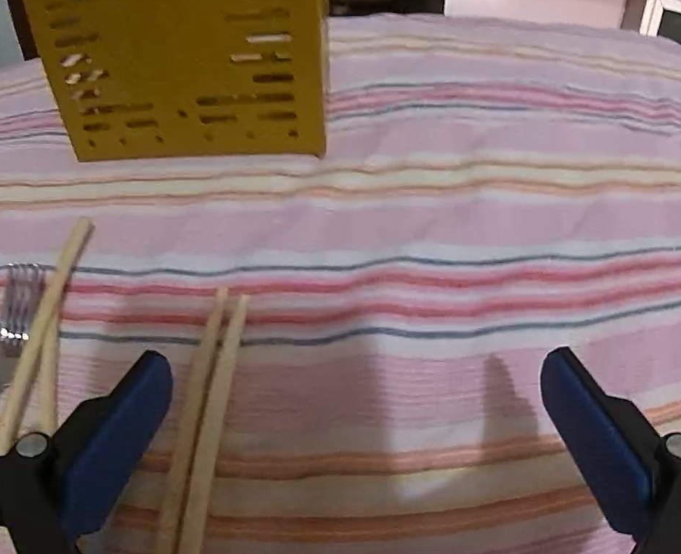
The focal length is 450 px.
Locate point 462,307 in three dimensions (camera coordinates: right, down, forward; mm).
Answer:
(44, 11, 158)

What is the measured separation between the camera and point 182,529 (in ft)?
0.36

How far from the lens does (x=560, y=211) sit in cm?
18.7

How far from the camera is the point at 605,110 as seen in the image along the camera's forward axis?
0.24 metres

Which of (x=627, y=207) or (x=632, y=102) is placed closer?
(x=627, y=207)

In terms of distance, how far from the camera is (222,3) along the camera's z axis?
0.16m

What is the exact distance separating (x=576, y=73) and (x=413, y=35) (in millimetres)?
130

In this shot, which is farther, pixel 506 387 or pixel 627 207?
pixel 627 207

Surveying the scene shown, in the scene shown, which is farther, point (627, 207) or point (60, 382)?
point (627, 207)

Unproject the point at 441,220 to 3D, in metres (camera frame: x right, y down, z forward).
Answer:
(0.042, -0.023, 0.185)

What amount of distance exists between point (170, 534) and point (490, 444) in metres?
0.10

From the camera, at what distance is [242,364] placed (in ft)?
0.48

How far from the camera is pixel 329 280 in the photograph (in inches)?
6.59

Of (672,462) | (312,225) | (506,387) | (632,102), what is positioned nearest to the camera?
(672,462)

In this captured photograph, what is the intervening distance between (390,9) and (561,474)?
3.586 feet

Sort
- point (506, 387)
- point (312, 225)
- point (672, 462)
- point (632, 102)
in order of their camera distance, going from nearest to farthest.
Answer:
point (672, 462)
point (506, 387)
point (312, 225)
point (632, 102)

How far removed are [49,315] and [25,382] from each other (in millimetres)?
31

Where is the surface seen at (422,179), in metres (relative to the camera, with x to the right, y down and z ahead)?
(0.038, -0.045, 0.202)

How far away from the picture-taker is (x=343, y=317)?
15.7 cm

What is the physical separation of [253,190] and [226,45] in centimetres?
6.9

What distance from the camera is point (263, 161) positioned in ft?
0.72

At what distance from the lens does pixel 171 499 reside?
4.55 inches

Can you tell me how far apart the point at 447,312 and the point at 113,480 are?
120 millimetres
